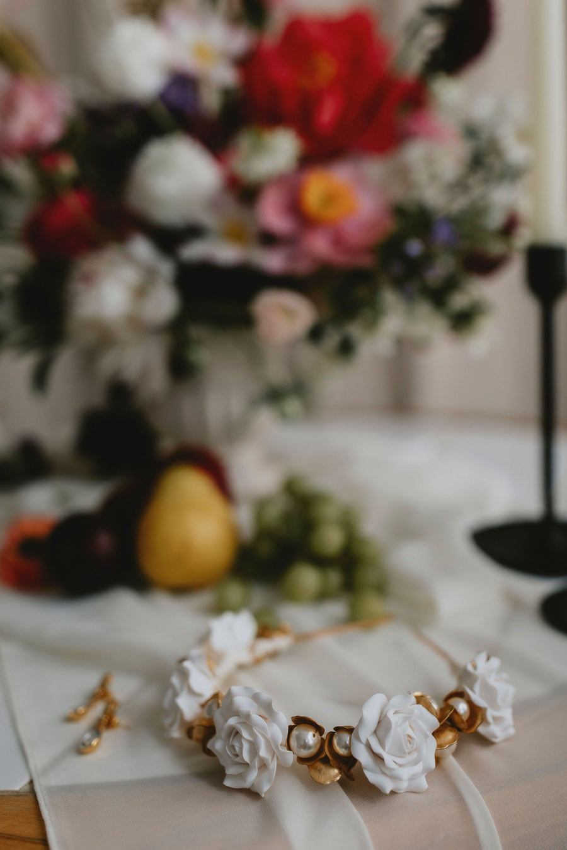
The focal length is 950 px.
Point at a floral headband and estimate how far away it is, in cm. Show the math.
Pixel: (335, 754)
Edge pixels: (164, 703), (511, 733)
Span in the image = sqrt((511 - 164)**2 + (733 - 703)**2) = 348 px
Physical span ~ 15.1 cm
Depth = focal length * physical span / span in the image = 950 * 15.1 / 348 = 41.2 cm
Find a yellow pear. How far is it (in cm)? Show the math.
Pixel: (186, 531)
Edge pixels: (181, 588), (191, 466)
Span in the image = sqrt((191 - 181)**2 + (588 - 466)**2) = 122 px
Physical span ~ 7.4 cm
Depth = focal length * physical span / span in the image = 950 * 7.4 / 122 = 57.6 cm
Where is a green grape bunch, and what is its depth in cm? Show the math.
Pixel: (309, 553)
Edge pixels: (244, 545), (383, 565)
Span in the image = sqrt((383 - 244)**2 + (565 - 545)**2) = 140 px
Physical span ~ 8.5 cm
Depth = focal length * physical span / span in the image = 950 * 8.5 / 140 = 57.7 cm
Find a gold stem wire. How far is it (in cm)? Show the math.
Pixel: (344, 628)
Edge pixels: (294, 638), (394, 617)
Span in the image = sqrt((394 - 294)**2 + (638 - 617)**2) = 102 px
Physical span ~ 5.7 cm
Depth = focal length * physical span / span in the image = 950 * 5.7 / 102 = 53.1 cm
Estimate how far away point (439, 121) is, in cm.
69.7
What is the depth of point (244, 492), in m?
0.715
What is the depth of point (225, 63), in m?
0.671
